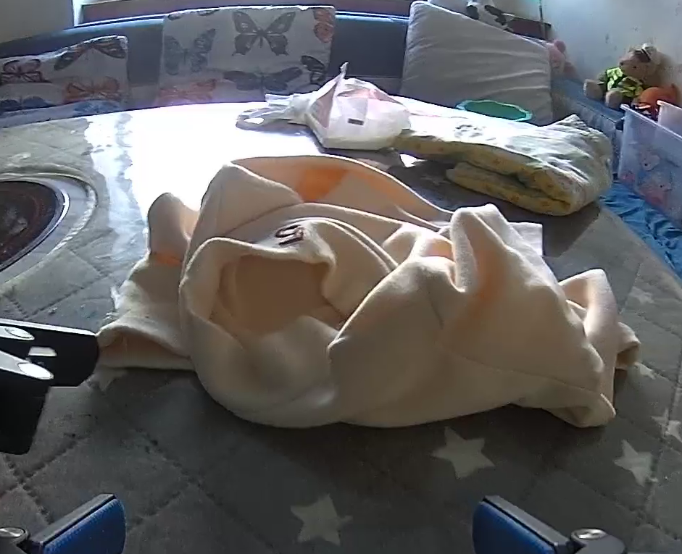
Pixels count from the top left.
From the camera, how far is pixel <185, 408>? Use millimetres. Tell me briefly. Pixel <185, 408> sits 219 mm from the camera.
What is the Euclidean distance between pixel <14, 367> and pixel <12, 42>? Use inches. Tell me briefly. The estimated distance from pixel <12, 42> to pixel <14, 367> is 85.7 in.
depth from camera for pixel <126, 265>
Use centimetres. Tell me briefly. The range from the camera to pixel <126, 265> is 31.6 cm.
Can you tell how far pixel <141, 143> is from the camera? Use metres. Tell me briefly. In this image, the depth of pixel <141, 143> is roughly 0.537 m.
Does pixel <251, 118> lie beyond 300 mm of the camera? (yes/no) Yes
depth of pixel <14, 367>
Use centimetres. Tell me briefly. Pixel <14, 367> has a depth from the camera of 9.7 cm.
